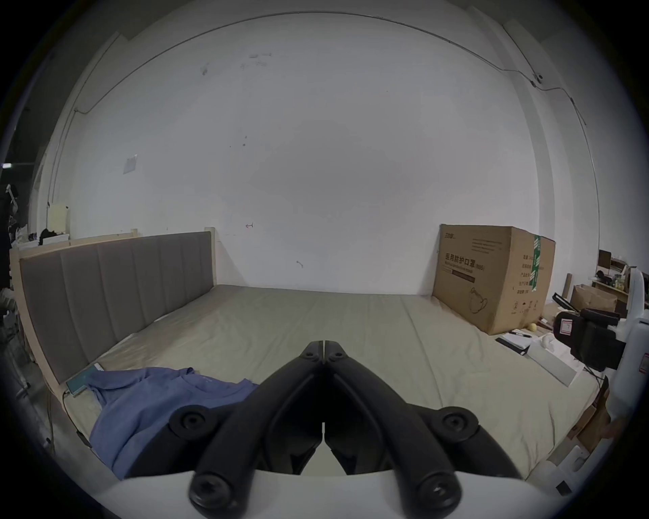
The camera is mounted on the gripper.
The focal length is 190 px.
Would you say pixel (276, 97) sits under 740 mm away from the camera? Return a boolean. false
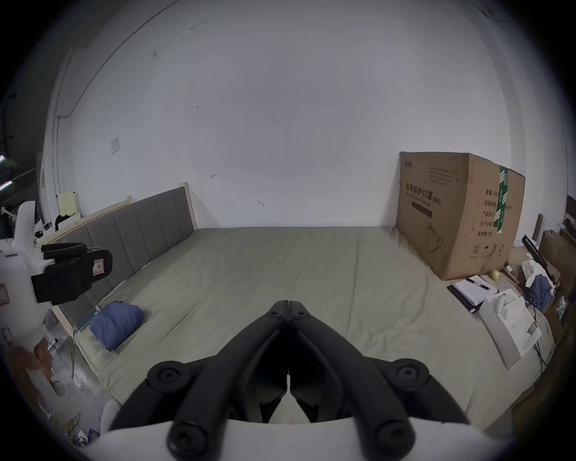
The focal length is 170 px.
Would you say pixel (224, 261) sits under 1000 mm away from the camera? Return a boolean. true
